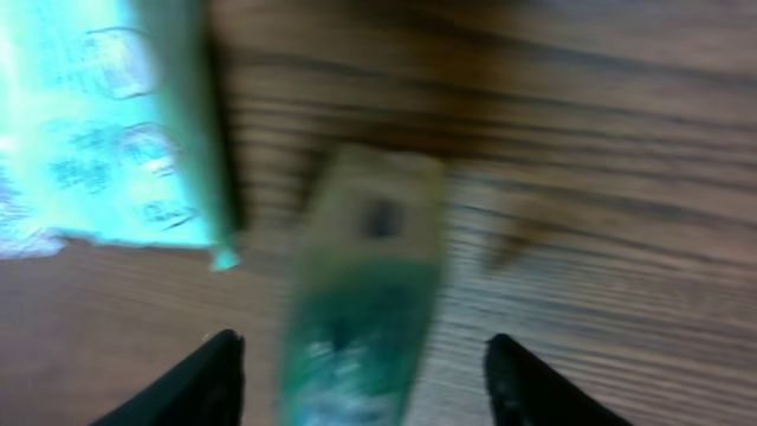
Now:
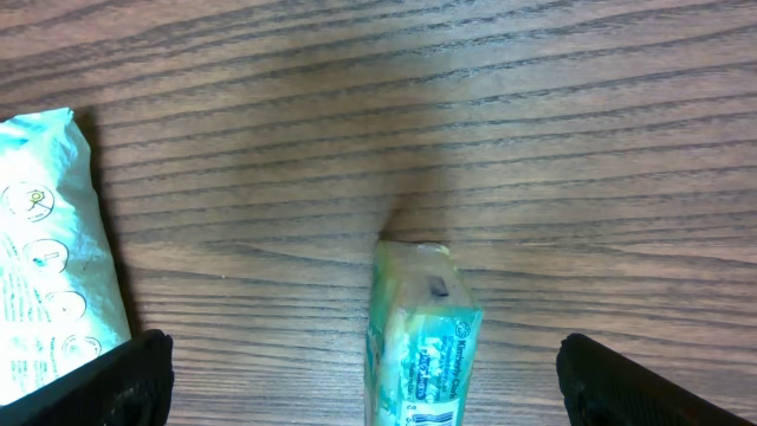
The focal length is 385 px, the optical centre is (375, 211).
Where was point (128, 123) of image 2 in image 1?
out of view
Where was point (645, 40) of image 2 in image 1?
out of view
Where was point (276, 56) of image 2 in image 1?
out of view
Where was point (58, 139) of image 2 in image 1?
out of view
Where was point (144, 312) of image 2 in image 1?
[239, 126]
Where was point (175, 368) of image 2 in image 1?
[275, 218]
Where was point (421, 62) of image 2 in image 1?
out of view
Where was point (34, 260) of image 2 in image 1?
out of view
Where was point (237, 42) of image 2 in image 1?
out of view
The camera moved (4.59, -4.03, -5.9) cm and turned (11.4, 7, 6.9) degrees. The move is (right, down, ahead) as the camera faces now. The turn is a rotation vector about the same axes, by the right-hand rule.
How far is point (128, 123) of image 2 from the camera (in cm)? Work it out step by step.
Match in image 1: out of view, so can't triangulate
Depth ≈ 14.0 cm
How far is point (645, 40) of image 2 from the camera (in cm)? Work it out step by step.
Match in image 1: out of view, so can't triangulate
Depth ≈ 12.3 cm
